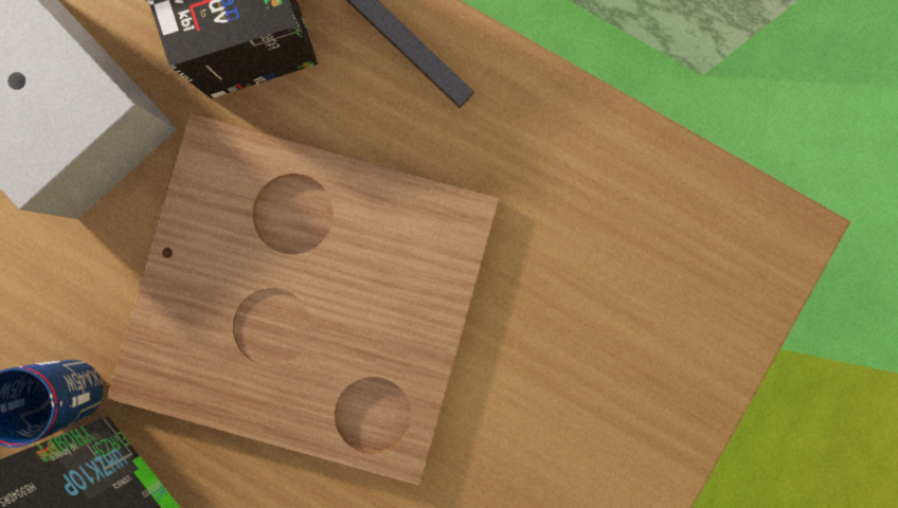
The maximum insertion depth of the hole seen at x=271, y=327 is 0.3 cm.
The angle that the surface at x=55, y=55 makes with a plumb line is 90°.
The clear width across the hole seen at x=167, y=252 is 0.6 cm.
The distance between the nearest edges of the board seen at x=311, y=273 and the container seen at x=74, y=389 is 0.6 cm.
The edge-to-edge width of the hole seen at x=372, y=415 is 4.0 cm.
